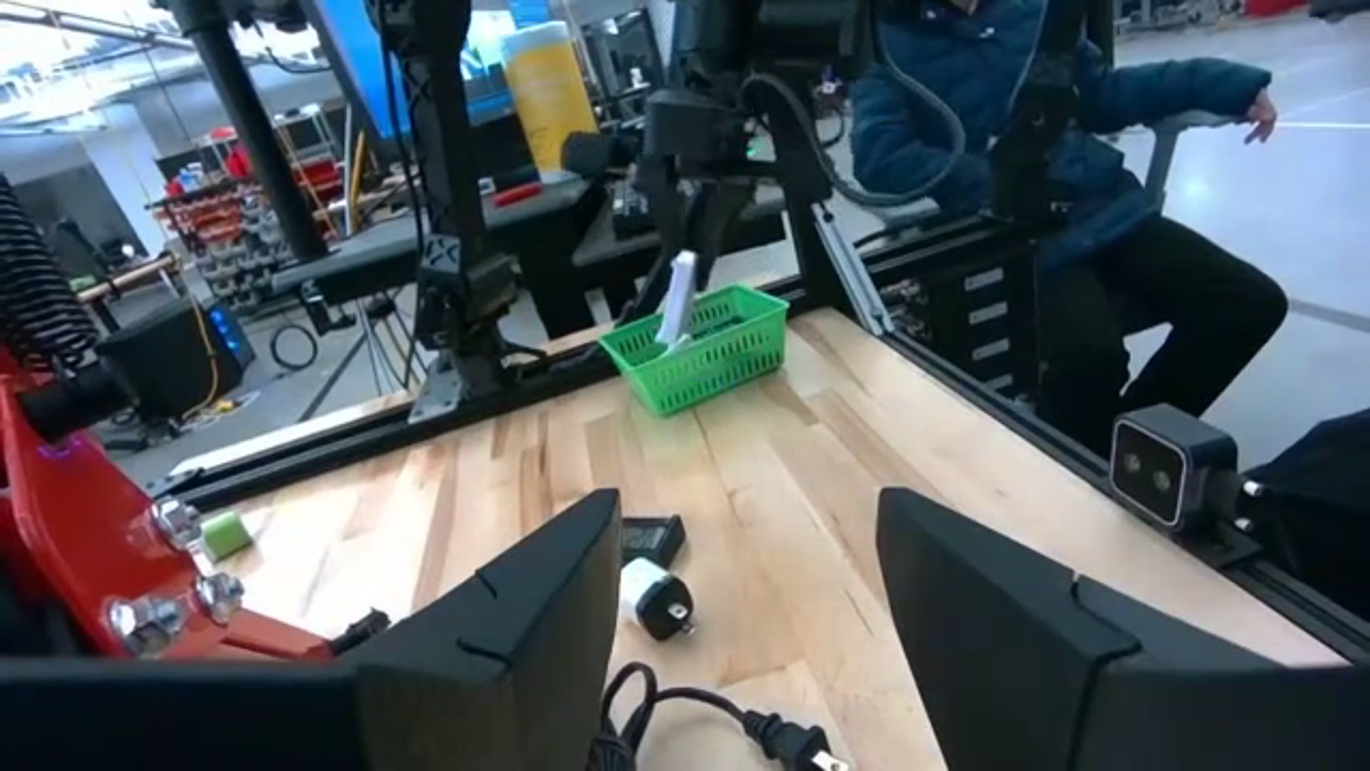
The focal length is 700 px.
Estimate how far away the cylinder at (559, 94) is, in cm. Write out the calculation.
Actual span ≈ 9.8 cm
Endpoints: (517, 107), (583, 87)
Span in pixels = √((583 − 517)² + (107 − 87)²) = 69 px
Distance = focal length × actual span ÷ span in pixels = 700 × 9.8 ÷ 69 = 99.4 cm
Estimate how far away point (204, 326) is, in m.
3.954
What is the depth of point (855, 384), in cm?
55.8
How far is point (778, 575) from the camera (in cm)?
38.4
